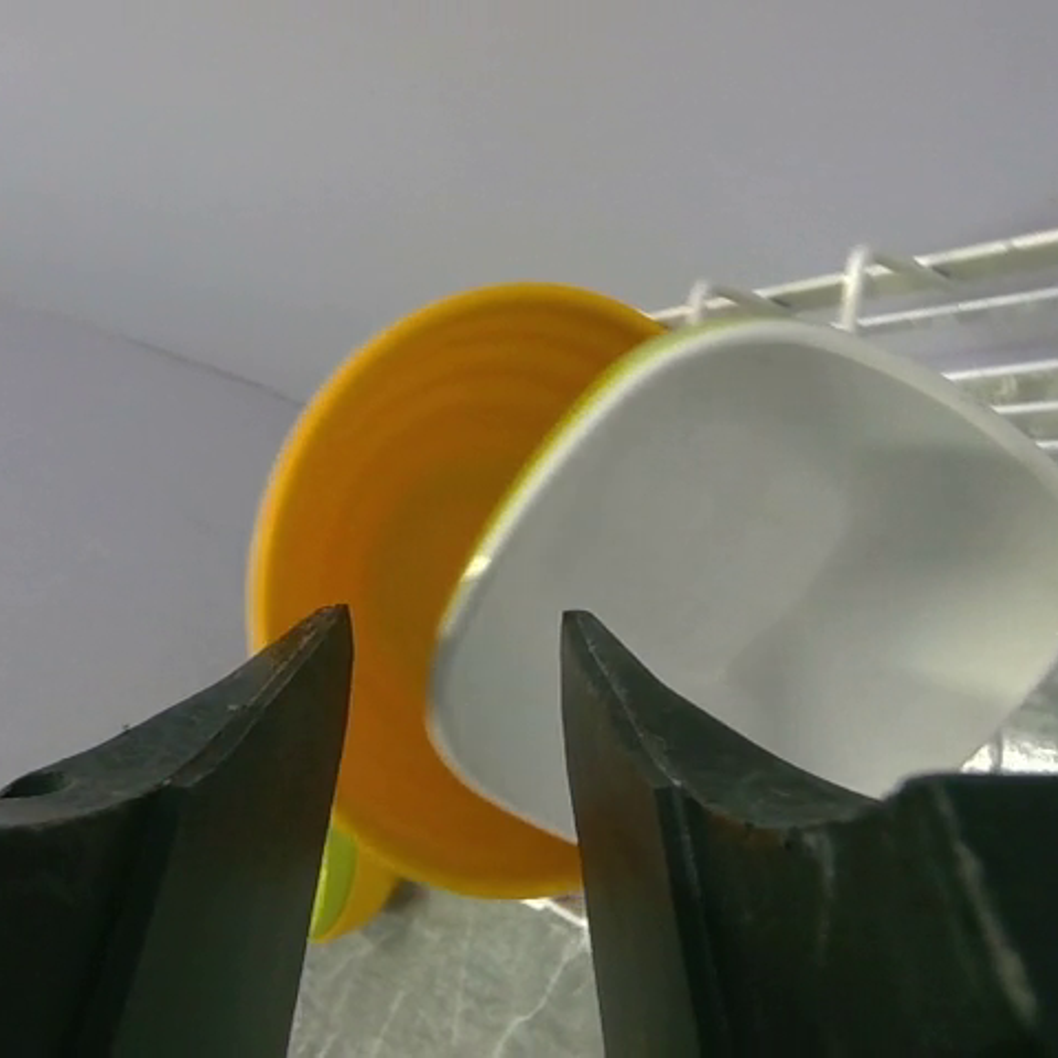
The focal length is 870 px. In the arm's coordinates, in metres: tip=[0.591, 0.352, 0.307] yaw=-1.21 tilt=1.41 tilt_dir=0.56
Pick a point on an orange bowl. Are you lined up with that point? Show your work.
Orange bowl: at (413, 441)
Where the gripper would land if lowered vertically: (450, 632)
Offset right in the picture ~ -0.016 m
Offset up in the picture ~ 0.046 m
Picture right, in the arm's axes = (cos(yaw), sin(yaw)) = (cos(-1.21), sin(-1.21)) = (0.353, -0.936)
Picture up, in the arm's axes = (-sin(yaw), cos(yaw)) = (0.936, 0.353)
Move = offset right * picture right + offset up * picture up = -0.016 * (0.353, -0.936) + 0.046 * (0.936, 0.353) = (0.037, 0.031) m
Goal = tip + move = (0.591, 0.352) + (0.037, 0.031) = (0.628, 0.383) m
Length of the move = sqrt(0.037**2 + 0.031**2) = 0.048 m
Lined up (within 0.02 m)? 0.048 >= 0.02, so no
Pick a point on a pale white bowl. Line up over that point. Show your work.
Pale white bowl: at (814, 534)
Where the gripper would land if lowered vertically: (450, 632)
Offset right in the picture ~ 0.040 m
Offset up in the picture ~ 0.019 m
Picture right, in the arm's axes = (cos(yaw), sin(yaw)) = (cos(-1.21), sin(-1.21)) = (0.353, -0.936)
Picture up, in the arm's axes = (-sin(yaw), cos(yaw)) = (0.936, 0.353)
Move = offset right * picture right + offset up * picture up = 0.040 * (0.353, -0.936) + 0.019 * (0.936, 0.353) = (0.032, -0.031) m
Goal = tip + move = (0.591, 0.352) + (0.032, -0.031) = (0.623, 0.321) m
Length of the move = sqrt(0.032**2 + (-0.031)**2) = 0.045 m
Already lined up (within 0.02 m)? 0.045 >= 0.02, so no
